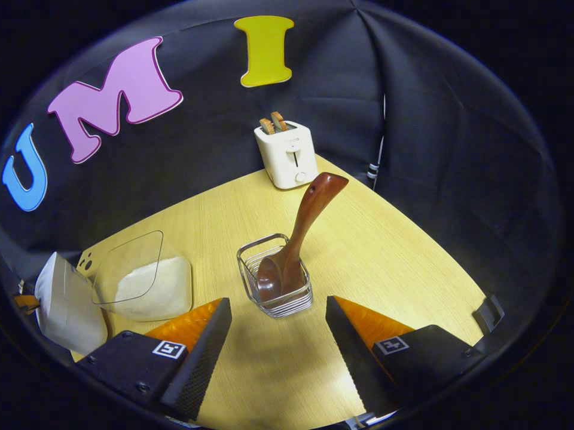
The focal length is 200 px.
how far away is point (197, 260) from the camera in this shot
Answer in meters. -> Around 0.378 m.
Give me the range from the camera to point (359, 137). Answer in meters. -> Point (359, 137) sits about 0.602 m away.
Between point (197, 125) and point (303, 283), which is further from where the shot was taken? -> Point (197, 125), it's more distant.
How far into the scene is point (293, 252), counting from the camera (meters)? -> I'd estimate 0.202 m.
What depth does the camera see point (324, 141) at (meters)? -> Close to 0.620 m.
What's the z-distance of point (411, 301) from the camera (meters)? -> Close to 0.220 m.
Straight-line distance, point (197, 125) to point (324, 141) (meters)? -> About 0.418 m.
